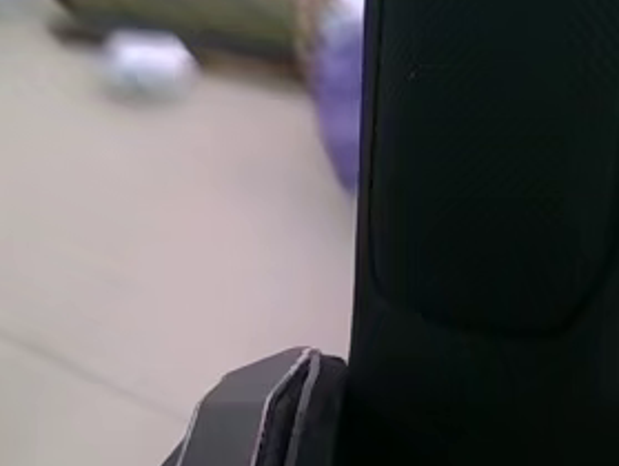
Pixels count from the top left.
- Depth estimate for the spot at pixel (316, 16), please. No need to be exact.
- 60 cm.
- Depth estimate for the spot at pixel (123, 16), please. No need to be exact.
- 65 cm.
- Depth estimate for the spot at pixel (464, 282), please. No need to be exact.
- 7 cm.
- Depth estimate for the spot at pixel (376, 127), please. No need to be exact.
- 8 cm.
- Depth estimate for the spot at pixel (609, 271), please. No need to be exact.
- 7 cm.
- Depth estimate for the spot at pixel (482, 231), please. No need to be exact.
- 7 cm.
